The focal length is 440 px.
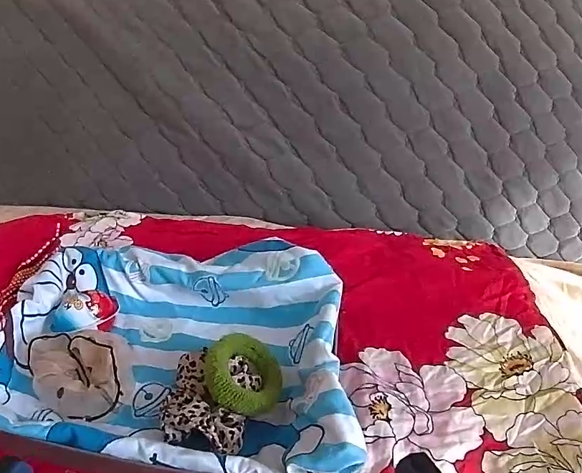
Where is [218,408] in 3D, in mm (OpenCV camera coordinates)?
(-52, 126, 303)

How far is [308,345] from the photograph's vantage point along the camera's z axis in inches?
13.85

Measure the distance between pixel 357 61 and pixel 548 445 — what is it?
20.46 inches

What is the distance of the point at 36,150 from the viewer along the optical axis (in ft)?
2.092

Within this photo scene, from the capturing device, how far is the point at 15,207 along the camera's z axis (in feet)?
2.130

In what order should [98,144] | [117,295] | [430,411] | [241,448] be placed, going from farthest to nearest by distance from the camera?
[98,144]
[117,295]
[430,411]
[241,448]

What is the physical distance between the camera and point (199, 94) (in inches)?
24.04

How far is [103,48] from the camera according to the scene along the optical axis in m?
0.583

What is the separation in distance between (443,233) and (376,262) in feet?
0.679

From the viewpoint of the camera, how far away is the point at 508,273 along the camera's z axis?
50.7 cm

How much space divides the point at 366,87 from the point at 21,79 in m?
0.533

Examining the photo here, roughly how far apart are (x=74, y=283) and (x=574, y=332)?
0.603 m

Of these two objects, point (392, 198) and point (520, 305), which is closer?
point (520, 305)

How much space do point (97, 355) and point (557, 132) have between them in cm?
70.7

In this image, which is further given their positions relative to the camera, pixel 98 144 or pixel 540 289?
pixel 98 144

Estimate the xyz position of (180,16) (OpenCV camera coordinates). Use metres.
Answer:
(-0.142, -0.329, 0.572)

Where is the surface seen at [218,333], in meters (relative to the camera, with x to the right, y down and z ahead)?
(-0.070, 0.093, 0.414)

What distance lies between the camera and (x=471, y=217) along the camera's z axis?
659mm

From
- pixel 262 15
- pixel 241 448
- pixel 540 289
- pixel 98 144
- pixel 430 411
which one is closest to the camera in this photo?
pixel 241 448

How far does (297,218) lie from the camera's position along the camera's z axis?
2.199ft

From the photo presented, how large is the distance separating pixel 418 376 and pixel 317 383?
4.77 inches

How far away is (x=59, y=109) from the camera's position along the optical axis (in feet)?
2.017

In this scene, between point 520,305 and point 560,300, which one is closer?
point 520,305
